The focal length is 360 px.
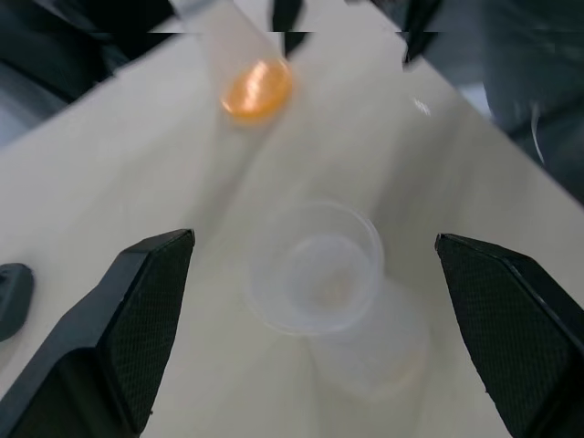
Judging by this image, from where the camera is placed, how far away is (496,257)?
7.5 cm

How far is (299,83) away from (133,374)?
18.18 inches

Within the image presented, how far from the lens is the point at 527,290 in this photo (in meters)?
0.066

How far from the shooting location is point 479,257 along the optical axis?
0.267 feet

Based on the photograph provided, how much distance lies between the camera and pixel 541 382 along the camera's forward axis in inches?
2.45

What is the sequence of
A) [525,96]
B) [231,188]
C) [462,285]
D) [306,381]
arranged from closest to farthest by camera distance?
[462,285] → [306,381] → [231,188] → [525,96]

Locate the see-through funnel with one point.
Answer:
[317, 276]

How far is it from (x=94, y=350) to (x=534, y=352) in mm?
75

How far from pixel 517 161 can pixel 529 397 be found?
30.0 centimetres

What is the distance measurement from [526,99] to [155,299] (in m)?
1.143

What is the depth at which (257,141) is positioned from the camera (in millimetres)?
453

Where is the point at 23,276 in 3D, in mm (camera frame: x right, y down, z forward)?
(-343, 71, 464)

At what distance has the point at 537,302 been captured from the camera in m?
0.064

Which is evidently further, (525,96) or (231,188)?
(525,96)

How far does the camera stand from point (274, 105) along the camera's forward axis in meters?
0.458

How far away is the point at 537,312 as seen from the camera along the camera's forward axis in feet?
0.207

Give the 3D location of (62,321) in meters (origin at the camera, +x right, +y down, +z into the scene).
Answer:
(-0.038, 0.017, 0.060)

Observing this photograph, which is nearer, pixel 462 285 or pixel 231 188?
pixel 462 285
